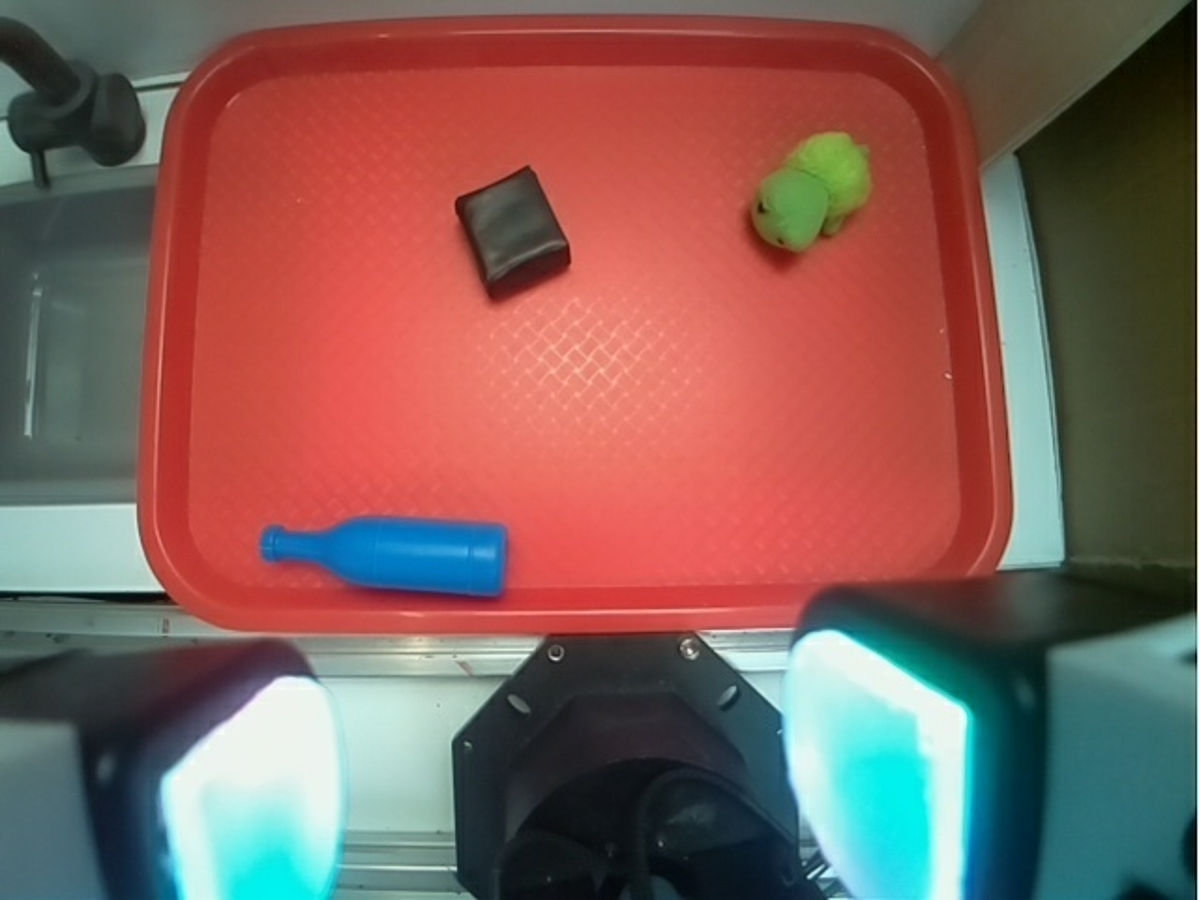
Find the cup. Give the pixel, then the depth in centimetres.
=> I can't tell, because I don't see any cup.
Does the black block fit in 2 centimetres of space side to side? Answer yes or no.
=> no
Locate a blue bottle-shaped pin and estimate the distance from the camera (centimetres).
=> (392,557), 27.0 centimetres
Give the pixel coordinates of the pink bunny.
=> I can't see the pink bunny here.
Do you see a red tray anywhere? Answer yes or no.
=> yes
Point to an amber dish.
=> I can't find the amber dish in this picture.
